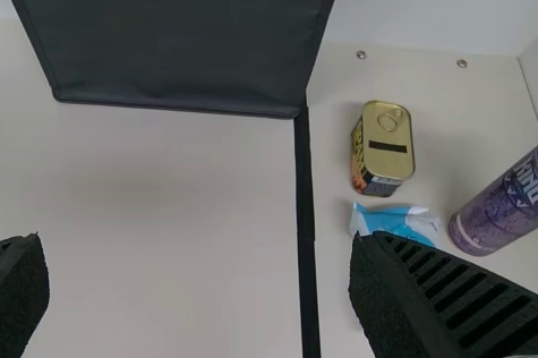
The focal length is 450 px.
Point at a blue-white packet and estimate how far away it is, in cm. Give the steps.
Location: (409, 222)
Edge pixels: (353, 216), (439, 228)
Apparent span = sqrt((439 - 353)**2 + (228 - 216)**2) = 87 px
Physical span ~ 8.4 cm
Distance = focal length * physical span / apparent span = 450 * 8.4 / 87 = 43.4 cm
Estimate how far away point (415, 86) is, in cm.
57.6
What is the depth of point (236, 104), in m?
0.523
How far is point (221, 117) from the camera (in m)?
0.532
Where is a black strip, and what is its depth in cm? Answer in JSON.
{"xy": [304, 175], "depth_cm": 50.7}
